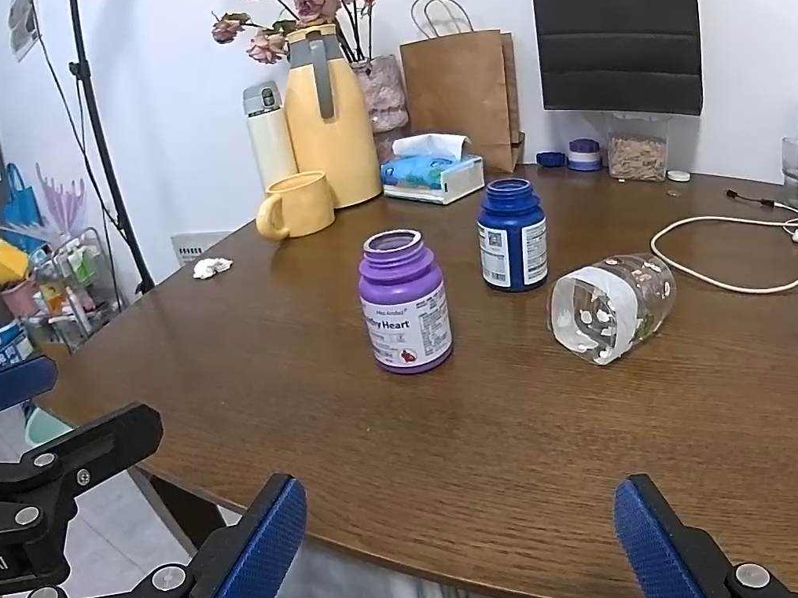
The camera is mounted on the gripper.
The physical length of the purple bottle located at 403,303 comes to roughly 4 in.
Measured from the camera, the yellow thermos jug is 26 in away.
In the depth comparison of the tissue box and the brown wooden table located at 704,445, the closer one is the brown wooden table.
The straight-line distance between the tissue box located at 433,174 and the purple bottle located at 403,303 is 16 in.
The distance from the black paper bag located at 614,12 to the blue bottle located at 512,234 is 18 in.
